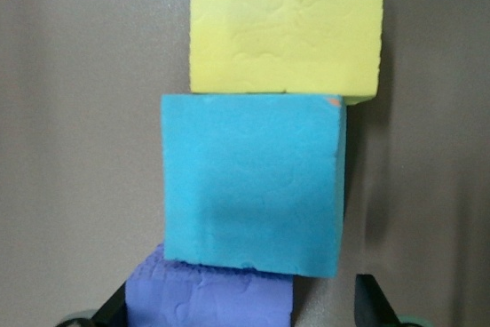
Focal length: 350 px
Prompt: Pick the yellow block at pixel (286,15) as your reference: is the purple block at pixel (199,317) to the left or to the right in the frame?
Response: Left.

Prompt: Ignoring horizontal offset, is the light blue block at pixel (254,162) down or up from the purple block at pixel (199,317) in the frame?
Response: Up.

Prompt: In this image, which way should the gripper move vertically to get closer to the yellow block at pixel (286,15)? Answer up or down.
Response: Up.

